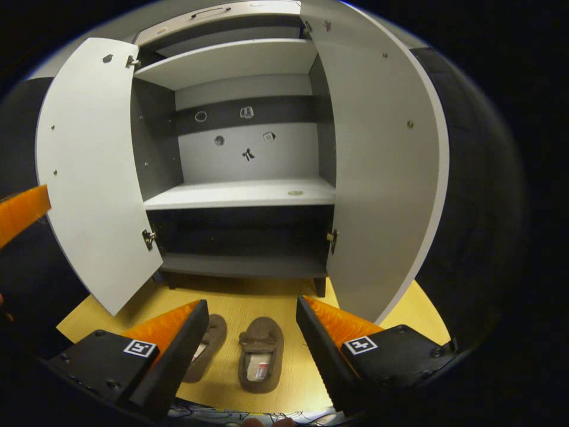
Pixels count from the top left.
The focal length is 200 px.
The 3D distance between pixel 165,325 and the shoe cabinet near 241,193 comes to 391 mm.
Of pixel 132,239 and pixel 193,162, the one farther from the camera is pixel 193,162.
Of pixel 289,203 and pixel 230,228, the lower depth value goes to pixel 289,203.
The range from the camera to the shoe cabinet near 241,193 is 447 mm.
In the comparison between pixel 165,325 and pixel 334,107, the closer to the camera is pixel 165,325.
